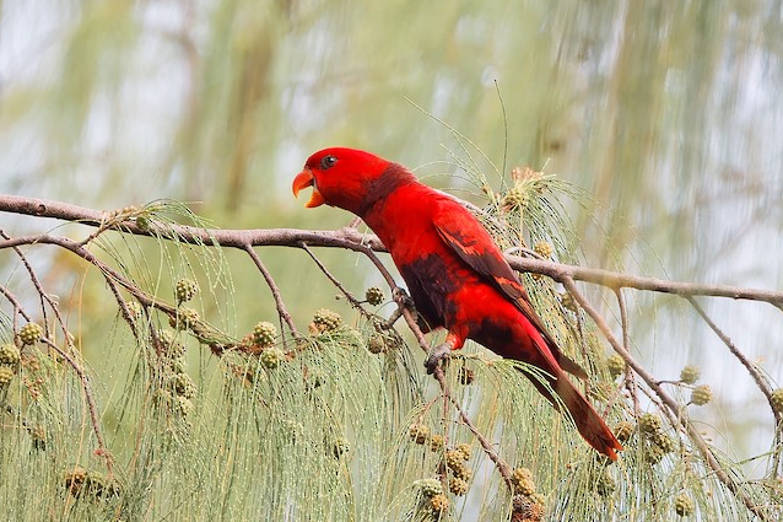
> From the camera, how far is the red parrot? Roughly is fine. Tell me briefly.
Approximately 1.3 meters.
